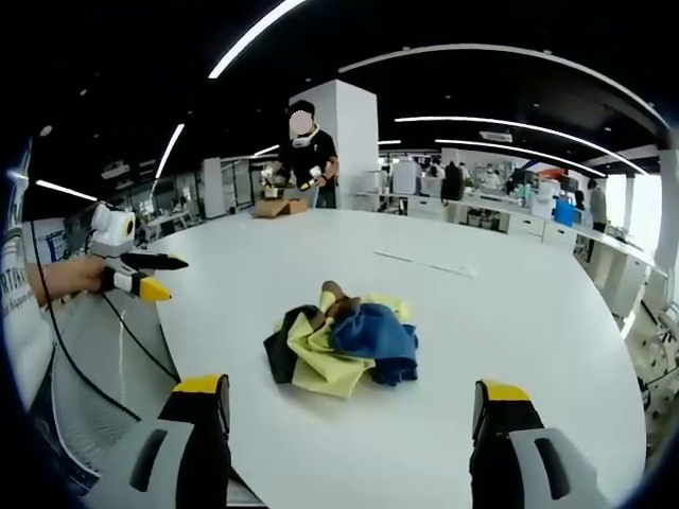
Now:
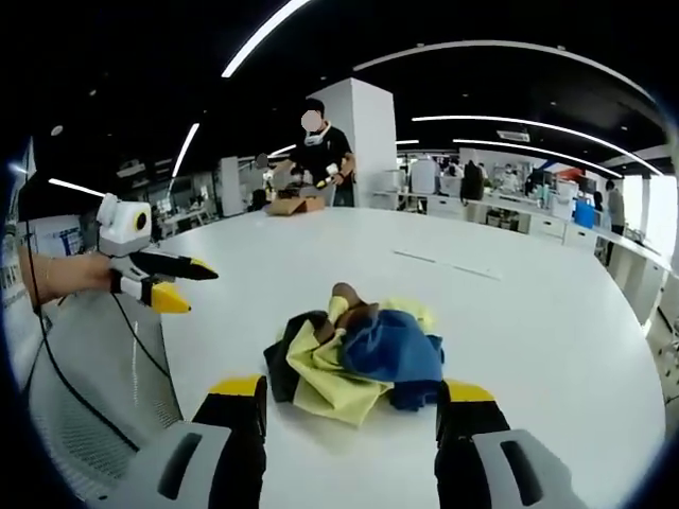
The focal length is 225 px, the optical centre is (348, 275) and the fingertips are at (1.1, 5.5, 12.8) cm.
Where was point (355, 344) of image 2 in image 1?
[342, 329]
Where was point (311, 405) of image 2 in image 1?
[307, 381]
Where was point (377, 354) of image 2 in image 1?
[360, 337]
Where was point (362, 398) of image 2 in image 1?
[349, 373]
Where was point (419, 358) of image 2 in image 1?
[395, 341]
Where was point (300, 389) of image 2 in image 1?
[298, 369]
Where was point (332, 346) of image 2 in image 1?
[323, 332]
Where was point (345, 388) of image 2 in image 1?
[335, 365]
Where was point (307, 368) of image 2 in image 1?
[304, 350]
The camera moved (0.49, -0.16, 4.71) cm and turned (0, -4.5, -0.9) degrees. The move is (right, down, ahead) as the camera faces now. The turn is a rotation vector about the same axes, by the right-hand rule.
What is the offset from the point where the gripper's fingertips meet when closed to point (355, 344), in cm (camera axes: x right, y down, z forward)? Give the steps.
In image 1: (342, 329)
Lens distortion: small
With the camera's turn undone = (342, 329) rotated by (0, 4.5, 0.9) degrees = (359, 329)
Parallax in y = 329 − 344 = -15 px
Pixels from centre = 329 − 275 = 54 px
Depth = (focal length × move down − pixels from centre × move ahead) / parallax = (225 × (-0.16) − 54 × 4.71) / (-15) = (-36 − 254.34) / (-15) = -290.34 / (-15) = 19.4 cm
Right of the camera ≈ 0.6 cm
Down from the camera ≈ 6.1 cm
From the fingertips = (right, down, depth) − fingertips = (0.6, 6.1, 19.4) − (1.1, 5.5, 12.8) = (-0.5, 0.6, 6.6) cm
If I closed now, would that point be between the fingertips? no
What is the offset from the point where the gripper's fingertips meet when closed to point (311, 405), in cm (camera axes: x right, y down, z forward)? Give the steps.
In image 1: (307, 381)
Lens distortion: too large to triangulate
Depth by eye ≈ 17.7 cm
Right of the camera ≈ -3.3 cm
Down from the camera ≈ 11.7 cm
From the fingertips = (right, down, depth) − fingertips = (-3.3, 11.7, 17.7) − (1.1, 5.5, 12.8) = (-4.4, 6.2, 4.9) cm
If I closed now, would that point be between the fingertips? no
